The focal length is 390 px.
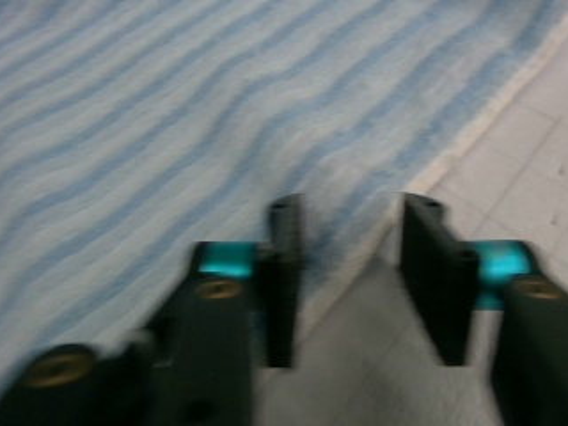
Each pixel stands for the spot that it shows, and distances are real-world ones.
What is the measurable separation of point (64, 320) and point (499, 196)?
13.1 cm

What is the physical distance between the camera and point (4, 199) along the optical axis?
0.435ft

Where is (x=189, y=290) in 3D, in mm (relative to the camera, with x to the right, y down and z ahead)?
(-17, 14, 70)

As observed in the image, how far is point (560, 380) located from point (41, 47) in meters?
0.207

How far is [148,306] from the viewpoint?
0.350 feet

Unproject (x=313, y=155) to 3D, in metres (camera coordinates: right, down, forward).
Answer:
(0.010, -0.019, 0.128)

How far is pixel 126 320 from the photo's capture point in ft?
0.344

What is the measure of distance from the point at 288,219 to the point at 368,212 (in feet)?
0.121

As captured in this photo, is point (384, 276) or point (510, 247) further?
point (384, 276)

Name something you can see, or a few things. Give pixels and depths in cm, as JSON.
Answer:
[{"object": "hem", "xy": [458, 141], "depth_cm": 12.5}]

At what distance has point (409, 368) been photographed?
9.4 cm

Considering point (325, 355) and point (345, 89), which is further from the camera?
point (345, 89)

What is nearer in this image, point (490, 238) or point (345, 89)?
point (490, 238)

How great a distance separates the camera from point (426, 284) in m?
0.076

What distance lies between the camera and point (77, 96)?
0.504 feet

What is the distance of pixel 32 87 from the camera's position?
15.9cm

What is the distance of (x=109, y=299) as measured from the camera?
0.111 m

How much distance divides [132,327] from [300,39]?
124 mm
